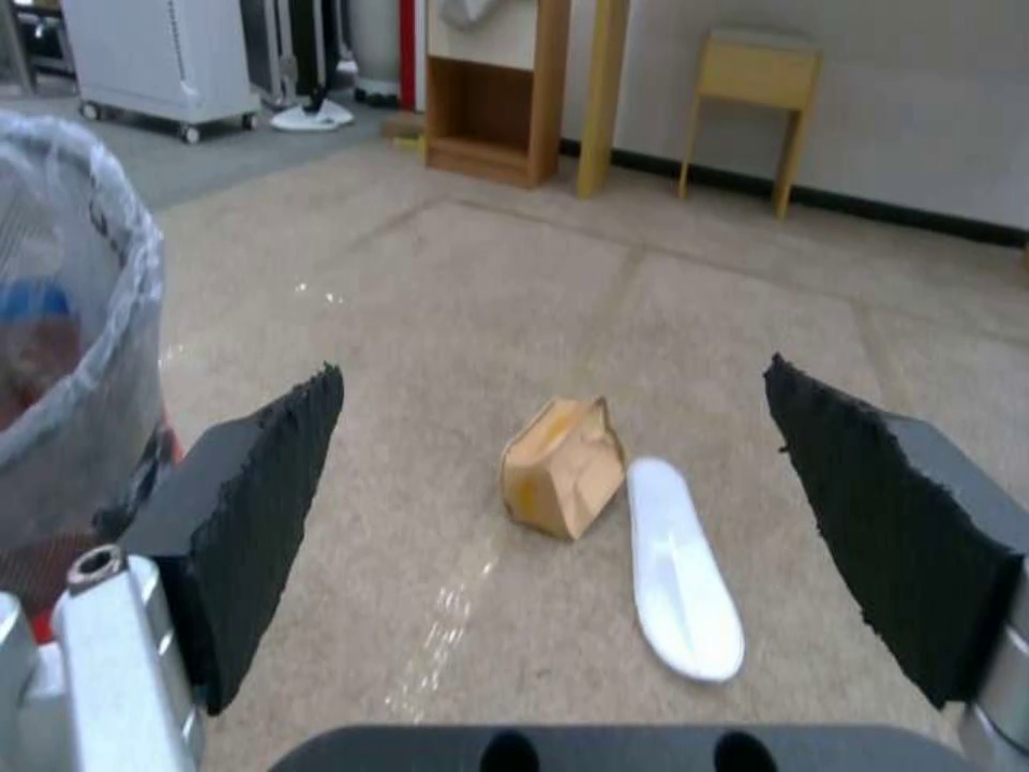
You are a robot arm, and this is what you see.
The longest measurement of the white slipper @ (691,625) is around 24.8 centimeters.
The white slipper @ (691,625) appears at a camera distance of 53.2 centimeters.
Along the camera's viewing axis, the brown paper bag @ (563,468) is 61.7 centimeters out.
